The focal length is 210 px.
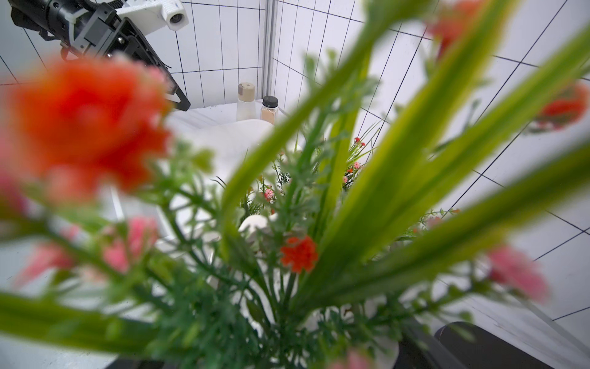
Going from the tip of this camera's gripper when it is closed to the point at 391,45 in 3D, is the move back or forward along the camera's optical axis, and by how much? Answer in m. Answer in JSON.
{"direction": "forward", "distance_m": 0.345}

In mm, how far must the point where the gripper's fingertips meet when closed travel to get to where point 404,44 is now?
514

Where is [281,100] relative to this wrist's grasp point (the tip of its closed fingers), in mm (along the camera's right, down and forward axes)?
(-19, -354, 709)

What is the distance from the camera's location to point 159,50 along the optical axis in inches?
23.68

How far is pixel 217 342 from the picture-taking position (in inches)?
2.82

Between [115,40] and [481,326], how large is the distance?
2.063ft

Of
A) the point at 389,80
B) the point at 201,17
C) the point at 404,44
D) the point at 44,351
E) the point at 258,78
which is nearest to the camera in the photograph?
the point at 44,351

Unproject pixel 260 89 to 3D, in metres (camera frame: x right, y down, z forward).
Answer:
(-0.109, -0.363, 0.850)

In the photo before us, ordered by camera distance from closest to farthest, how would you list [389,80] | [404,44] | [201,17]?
[404,44], [389,80], [201,17]

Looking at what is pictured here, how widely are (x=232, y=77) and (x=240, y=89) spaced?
21.0 cm

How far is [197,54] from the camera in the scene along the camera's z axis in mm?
660

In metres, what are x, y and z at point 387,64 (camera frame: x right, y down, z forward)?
(0.224, -0.249, 0.459)

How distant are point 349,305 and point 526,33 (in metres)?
0.458

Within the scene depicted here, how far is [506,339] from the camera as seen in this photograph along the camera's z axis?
0.309 meters

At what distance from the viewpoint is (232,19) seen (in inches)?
26.06

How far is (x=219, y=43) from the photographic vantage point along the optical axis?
679 millimetres

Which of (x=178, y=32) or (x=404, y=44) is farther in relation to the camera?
(x=178, y=32)

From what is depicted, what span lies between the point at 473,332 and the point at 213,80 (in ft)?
2.854

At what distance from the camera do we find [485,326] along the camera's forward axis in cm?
31.9

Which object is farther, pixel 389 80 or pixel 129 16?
pixel 389 80

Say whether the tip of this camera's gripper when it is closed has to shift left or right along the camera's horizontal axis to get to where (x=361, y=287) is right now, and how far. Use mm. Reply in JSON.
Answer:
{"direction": "right", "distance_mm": 24}

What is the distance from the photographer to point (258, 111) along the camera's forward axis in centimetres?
77.0

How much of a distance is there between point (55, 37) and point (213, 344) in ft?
1.343

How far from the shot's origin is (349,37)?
0.514 m

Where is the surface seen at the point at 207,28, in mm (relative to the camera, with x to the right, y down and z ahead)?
(-243, -449, 637)

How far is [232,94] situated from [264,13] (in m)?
0.274

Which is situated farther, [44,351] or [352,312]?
[44,351]
